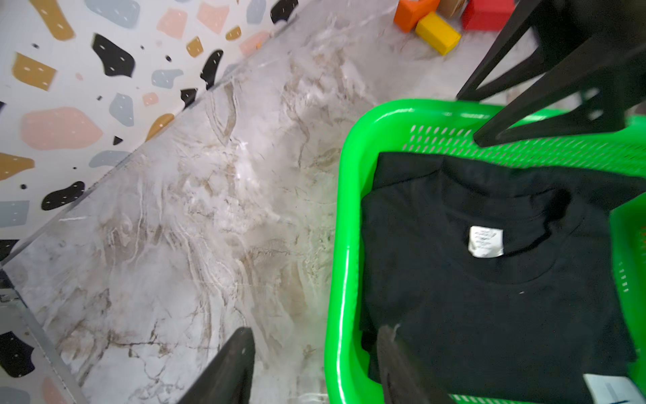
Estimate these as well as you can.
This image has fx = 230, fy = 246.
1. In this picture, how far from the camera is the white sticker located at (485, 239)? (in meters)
0.237 m
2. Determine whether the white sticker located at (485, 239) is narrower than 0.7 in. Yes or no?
no
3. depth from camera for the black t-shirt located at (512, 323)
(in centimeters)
21.5 cm
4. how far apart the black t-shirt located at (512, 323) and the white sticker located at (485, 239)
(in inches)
3.0 in
